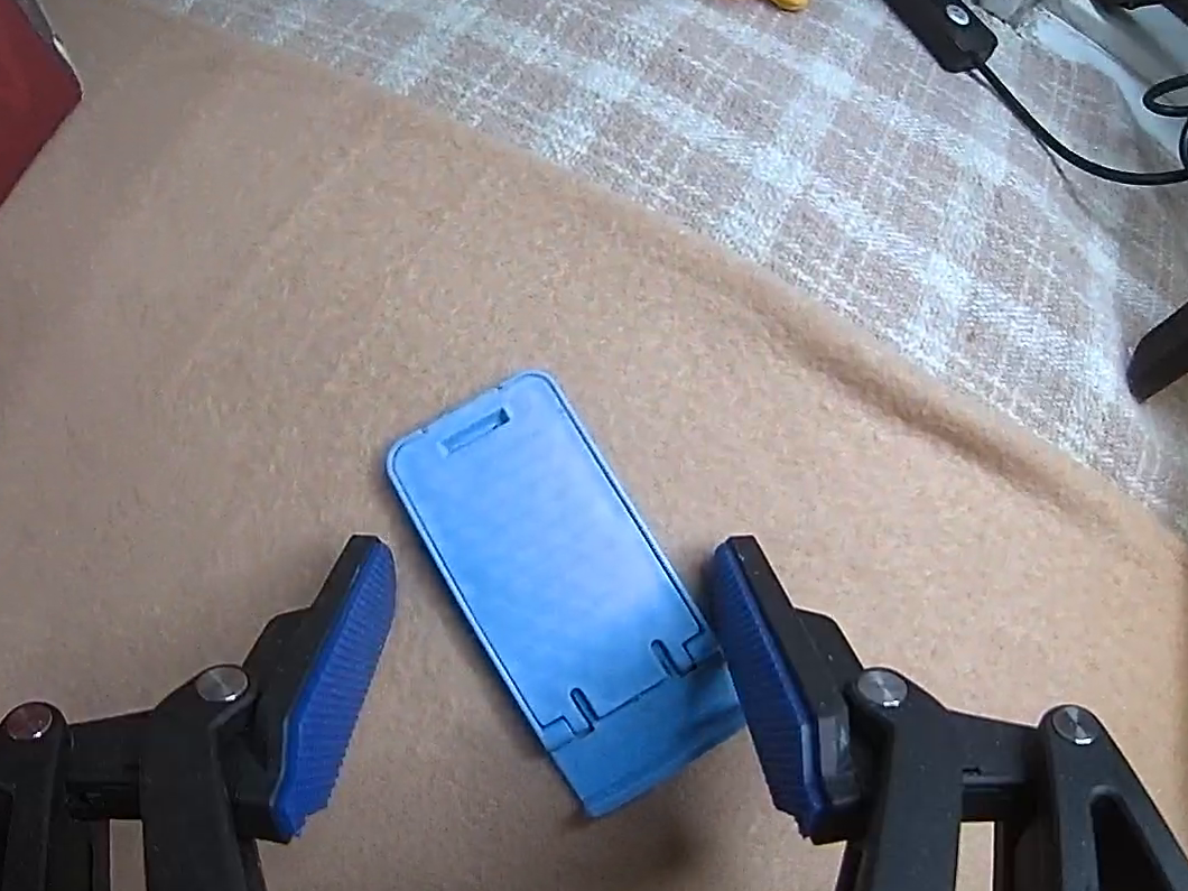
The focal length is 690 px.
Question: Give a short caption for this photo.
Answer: Gripper over a blue folding stand on tan fabric

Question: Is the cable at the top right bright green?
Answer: No, the cable is black.

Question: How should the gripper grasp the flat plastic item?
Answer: Gently, across its long side edges.

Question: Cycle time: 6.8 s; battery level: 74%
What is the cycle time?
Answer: The cycle time is 6.8 s.

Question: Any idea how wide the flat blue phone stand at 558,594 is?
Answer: Best guess: 0.036 metres.

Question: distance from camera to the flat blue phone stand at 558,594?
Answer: 0.118 metres, roughly.

